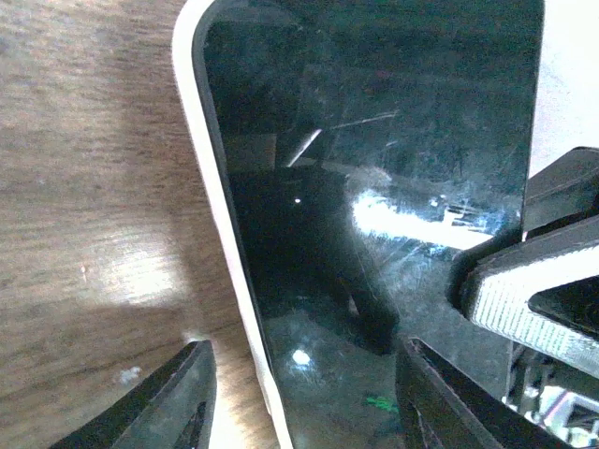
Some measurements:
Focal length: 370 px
The dark screen @ (x=374, y=168) is at a depth of 81 mm.
From where the picture was taken, the spot at pixel (x=212, y=373) is about 90 mm away.
By my estimate, the spot at pixel (x=57, y=356) is 77 mm from the camera.
The actual distance between the spot at pixel (x=86, y=360) and the dark screen @ (x=374, y=168) is close to 77 mm.
The spot at pixel (x=57, y=356) lies at a distance from the spot at pixel (x=212, y=373) of about 34 mm.
The Euclidean distance from the spot at pixel (x=106, y=322) to the spot at pixel (x=298, y=366) measures 48 mm.
From the viewpoint of this photo, the spot at pixel (x=141, y=254) is 86 mm away.
